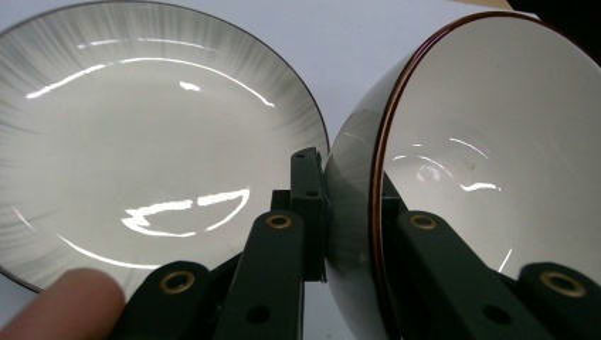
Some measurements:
(1) From where this photo was taken, how far away is pixel (118,51)? Measure in millimetres. A rough figure will do.
Solution: about 188 millimetres
(2) Camera-to-pixel (124,78) range? Measure in millimetres. A rough figure will do.
Solution: about 188 millimetres
(3) Who is nearer to the camera, pixel (47,67) or pixel (532,51)?
Solution: pixel (532,51)
(4) Distance, pixel (532,51) to pixel (124,78)? Measure in millimetres. A rough figure will do.
Solution: about 211 millimetres
(5) Between pixel (424,16) and pixel (560,247), which is nearer the lens?
Solution: pixel (560,247)
(6) How far away does pixel (124,223) sit from the point where this was shot? Measure in millimetres. A rough figure will do.
Solution: about 156 millimetres
